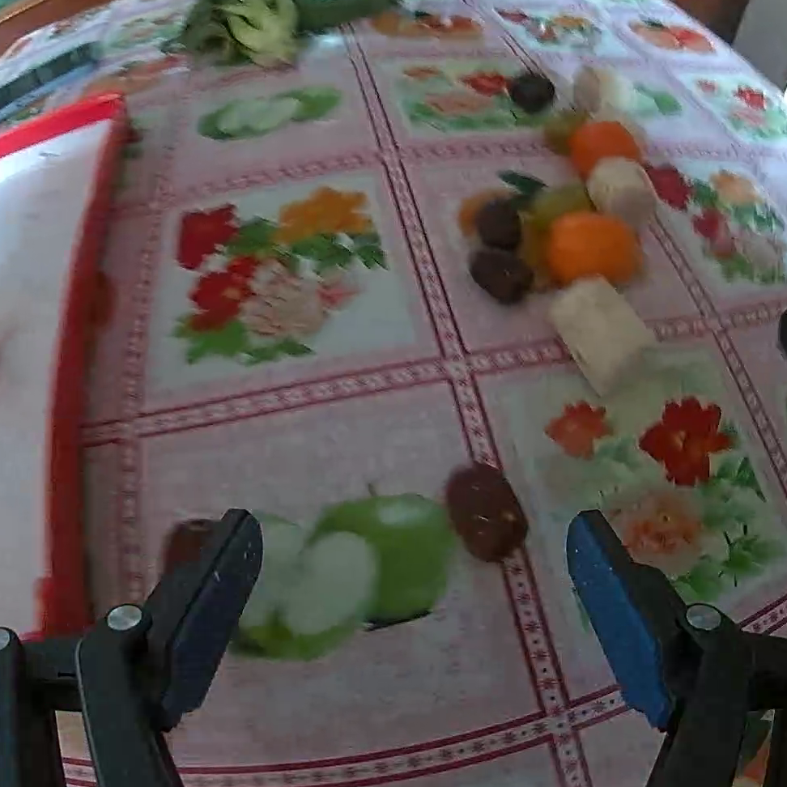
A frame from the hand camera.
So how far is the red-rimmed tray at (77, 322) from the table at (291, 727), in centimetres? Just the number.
15.8

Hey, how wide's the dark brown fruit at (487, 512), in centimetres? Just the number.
2.1

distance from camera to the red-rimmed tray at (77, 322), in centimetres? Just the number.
15.6

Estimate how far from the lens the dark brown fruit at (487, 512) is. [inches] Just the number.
5.4

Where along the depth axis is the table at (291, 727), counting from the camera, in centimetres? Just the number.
11.7

